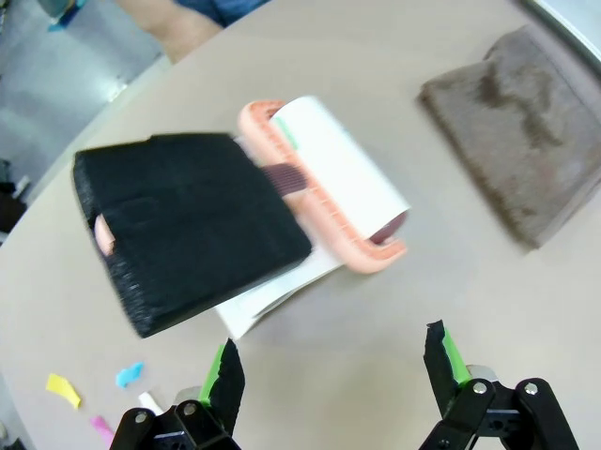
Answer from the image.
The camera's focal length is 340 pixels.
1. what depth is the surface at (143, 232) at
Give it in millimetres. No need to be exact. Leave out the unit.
115
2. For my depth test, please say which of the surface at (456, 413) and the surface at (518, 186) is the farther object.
surface at (518, 186)
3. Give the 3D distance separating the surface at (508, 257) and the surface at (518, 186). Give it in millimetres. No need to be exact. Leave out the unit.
56
